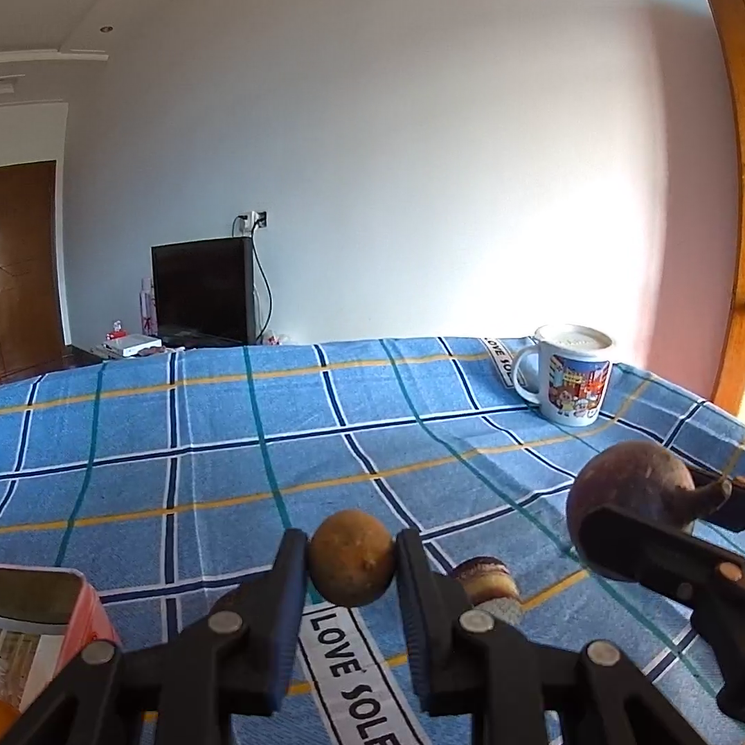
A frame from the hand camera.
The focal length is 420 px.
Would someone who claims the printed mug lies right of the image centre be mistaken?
no
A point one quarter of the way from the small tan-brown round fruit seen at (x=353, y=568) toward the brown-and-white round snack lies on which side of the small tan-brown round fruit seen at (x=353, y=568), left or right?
right
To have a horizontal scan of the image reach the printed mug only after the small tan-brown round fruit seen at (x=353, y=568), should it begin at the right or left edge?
left
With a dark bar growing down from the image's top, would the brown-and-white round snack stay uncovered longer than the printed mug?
yes
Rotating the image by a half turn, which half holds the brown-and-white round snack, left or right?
left
